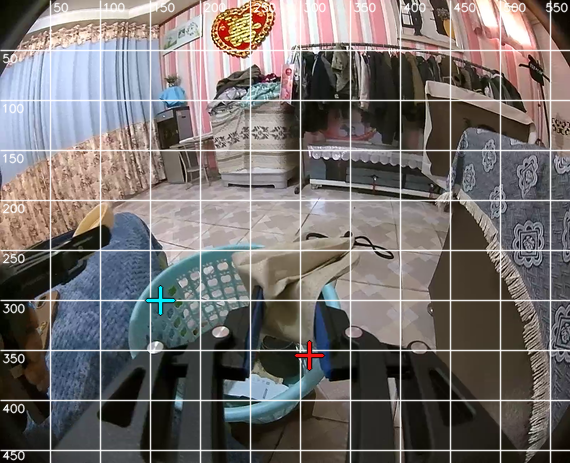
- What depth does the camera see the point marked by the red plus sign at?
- roughly 30.6cm
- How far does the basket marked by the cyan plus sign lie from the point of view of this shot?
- roughly 26.0cm
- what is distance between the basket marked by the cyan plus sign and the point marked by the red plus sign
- roughly 23.8cm
